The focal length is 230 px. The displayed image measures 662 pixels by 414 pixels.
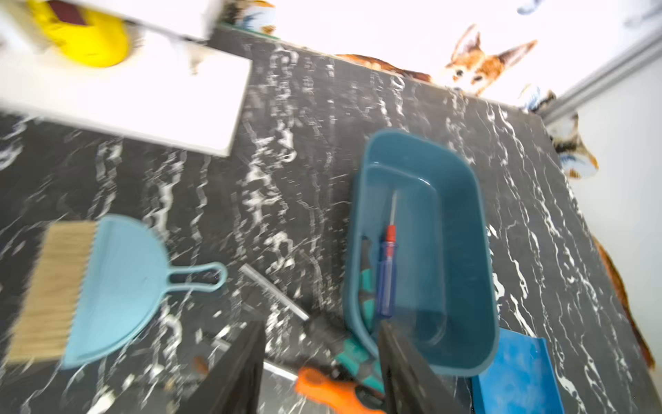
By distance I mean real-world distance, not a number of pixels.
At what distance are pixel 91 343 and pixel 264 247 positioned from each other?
0.162 metres

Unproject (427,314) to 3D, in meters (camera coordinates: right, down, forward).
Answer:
(0.130, 0.131, 0.289)

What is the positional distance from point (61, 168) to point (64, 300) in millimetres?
131

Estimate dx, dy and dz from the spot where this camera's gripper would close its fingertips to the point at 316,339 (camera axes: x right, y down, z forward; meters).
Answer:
(-0.008, 0.088, 0.154)

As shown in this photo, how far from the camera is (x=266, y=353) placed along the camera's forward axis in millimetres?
233

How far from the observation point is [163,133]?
27.1 cm

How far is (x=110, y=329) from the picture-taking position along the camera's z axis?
20.4 cm

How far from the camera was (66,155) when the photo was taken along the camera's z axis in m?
0.249

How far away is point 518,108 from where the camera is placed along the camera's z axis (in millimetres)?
553

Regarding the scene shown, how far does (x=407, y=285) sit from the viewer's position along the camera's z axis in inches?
11.62

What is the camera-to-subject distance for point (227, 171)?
0.289m

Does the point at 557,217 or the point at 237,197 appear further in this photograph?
the point at 557,217

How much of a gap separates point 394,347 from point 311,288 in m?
0.195

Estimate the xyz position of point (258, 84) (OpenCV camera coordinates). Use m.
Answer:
(-0.098, -0.167, 0.351)

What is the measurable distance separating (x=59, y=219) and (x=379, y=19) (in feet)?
1.657

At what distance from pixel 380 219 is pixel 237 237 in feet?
0.604

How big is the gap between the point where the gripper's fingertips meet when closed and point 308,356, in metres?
0.179

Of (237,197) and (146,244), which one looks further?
(237,197)

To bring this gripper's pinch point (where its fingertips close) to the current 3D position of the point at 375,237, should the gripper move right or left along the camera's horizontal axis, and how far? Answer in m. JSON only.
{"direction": "right", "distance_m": 0.069}

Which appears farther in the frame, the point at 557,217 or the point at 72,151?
the point at 557,217

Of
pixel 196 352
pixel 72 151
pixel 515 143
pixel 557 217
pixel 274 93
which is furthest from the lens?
pixel 515 143

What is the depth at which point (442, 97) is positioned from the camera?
0.461 meters

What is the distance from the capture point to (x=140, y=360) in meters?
0.207

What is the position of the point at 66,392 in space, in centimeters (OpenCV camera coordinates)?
(-21.0, 14.5, 18.8)

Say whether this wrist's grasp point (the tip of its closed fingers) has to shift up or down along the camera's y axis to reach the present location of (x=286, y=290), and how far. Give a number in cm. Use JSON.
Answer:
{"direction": "down", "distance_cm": 4.1}

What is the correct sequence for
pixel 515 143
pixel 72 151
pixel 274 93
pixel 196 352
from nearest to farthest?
pixel 196 352
pixel 72 151
pixel 274 93
pixel 515 143

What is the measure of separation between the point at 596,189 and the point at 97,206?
2.782ft
